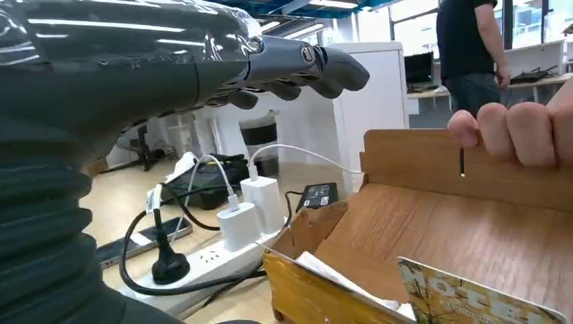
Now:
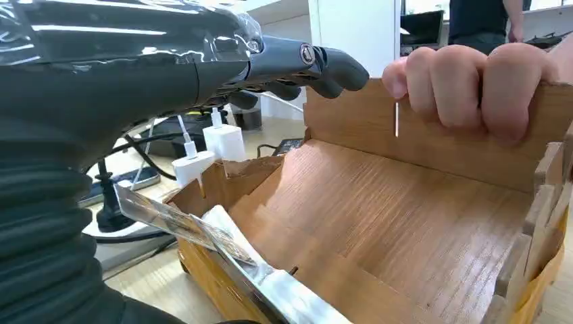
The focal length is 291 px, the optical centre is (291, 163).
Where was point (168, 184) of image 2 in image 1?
[202, 234]
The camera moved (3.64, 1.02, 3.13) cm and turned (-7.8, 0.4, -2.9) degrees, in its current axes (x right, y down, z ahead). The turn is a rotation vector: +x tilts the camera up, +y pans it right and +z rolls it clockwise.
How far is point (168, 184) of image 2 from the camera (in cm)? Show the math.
Match in image 1: (202, 234)
Lens distortion: small
Corrected for the turn = (202, 234) rotated by (7.8, -0.4, 2.9) degrees = (199, 189)
Shift in x = 199 - 168 = 31 px
Pixels from centre = 199 - 291 = -92 px
Depth = (focal length · move right - pixels from centre · move ahead) / shift = (291 · 3.64 - (-92) · 3.13) / 31 = (1059.24 - (-287.96)) / 31 = 1347.2 / 31 = 43.5 cm
